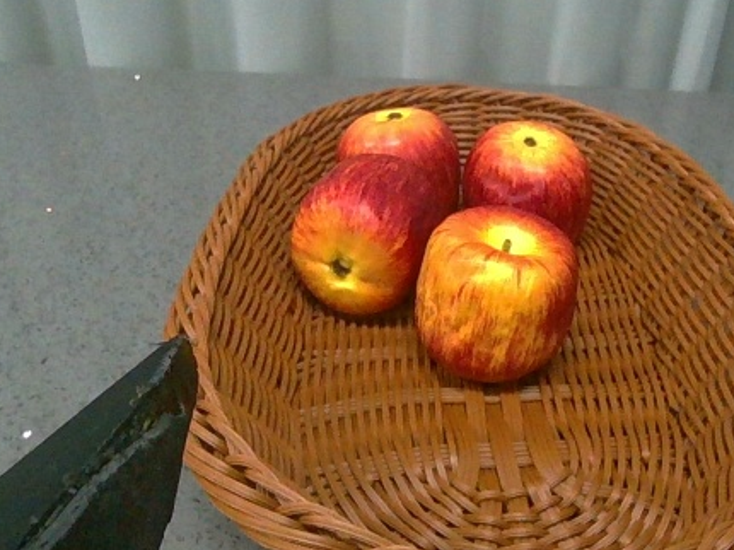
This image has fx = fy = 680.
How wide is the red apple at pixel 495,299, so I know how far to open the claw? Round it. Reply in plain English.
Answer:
A grasp on the red apple at pixel 495,299 requires a jaw opening of about 0.06 m.
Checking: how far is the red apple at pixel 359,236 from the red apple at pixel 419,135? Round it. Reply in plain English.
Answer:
A string stretched from the red apple at pixel 359,236 to the red apple at pixel 419,135 would measure 0.08 m.
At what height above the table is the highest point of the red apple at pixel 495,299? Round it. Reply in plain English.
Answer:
Measured up from the table, the highest point of the red apple at pixel 495,299 is at 0.07 m.
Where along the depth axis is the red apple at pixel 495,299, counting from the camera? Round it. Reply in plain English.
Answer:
Along the camera's viewing axis, the red apple at pixel 495,299 is 0.26 m out.
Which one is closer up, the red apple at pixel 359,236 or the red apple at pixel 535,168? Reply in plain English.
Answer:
Weighing the red apple at pixel 359,236 against the red apple at pixel 535,168 for camera distance, the nearer is the red apple at pixel 359,236.
